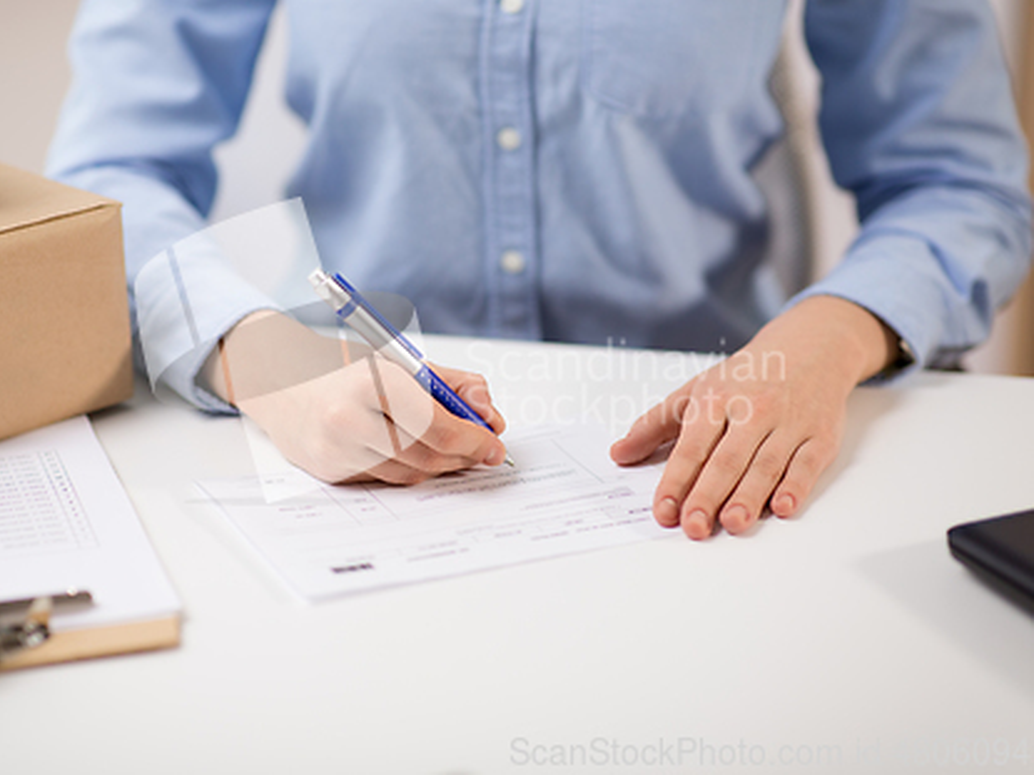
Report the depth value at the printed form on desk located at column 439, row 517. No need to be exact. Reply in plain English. Along the camera's viewing axis, the printed form on desk located at column 439, row 517 is 738 mm out.
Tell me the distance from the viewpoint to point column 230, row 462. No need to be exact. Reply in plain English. Looking through the camera, point column 230, row 462 is about 805 mm away.
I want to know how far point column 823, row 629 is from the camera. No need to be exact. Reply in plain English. Relative to the camera, point column 823, row 629 sits at a depth of 656 mm.
